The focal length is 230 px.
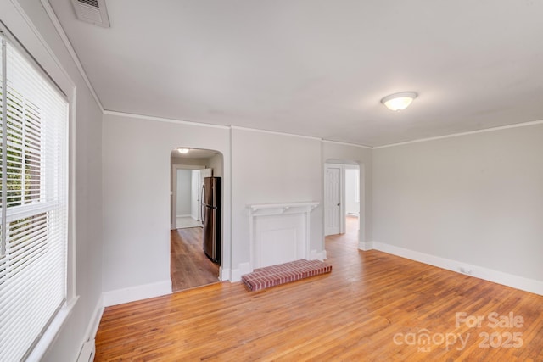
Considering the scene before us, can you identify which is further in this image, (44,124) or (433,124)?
(433,124)

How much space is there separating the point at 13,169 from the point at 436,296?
442cm

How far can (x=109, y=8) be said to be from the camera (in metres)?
1.25

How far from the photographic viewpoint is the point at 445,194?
14.2 feet

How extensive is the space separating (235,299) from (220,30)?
306 cm

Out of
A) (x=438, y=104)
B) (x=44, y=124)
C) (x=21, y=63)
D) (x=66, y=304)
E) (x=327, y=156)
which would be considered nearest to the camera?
(x=21, y=63)

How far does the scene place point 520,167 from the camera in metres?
3.50

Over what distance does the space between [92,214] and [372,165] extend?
5.45 metres

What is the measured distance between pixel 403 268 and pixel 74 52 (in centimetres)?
537

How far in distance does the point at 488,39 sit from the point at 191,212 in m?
10.4

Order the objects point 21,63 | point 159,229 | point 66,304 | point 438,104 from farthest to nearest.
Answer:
point 159,229, point 438,104, point 66,304, point 21,63

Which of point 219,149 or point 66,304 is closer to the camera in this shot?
point 66,304

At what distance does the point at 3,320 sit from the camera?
0.89 m

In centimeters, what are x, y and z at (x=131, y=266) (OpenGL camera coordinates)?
(-187, -115, -308)

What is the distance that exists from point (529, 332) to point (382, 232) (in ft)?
9.84

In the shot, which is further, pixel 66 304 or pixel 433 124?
pixel 433 124

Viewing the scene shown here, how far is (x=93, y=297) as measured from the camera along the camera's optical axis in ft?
8.07

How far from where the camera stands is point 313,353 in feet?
6.94

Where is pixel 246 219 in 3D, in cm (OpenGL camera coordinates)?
(-42, -66, -388)

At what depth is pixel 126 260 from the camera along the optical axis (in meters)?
3.06

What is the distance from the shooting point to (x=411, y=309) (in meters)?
2.87

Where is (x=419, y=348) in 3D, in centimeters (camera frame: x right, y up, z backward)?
(142, -161, -221)

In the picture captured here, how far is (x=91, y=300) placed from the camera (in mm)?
2346
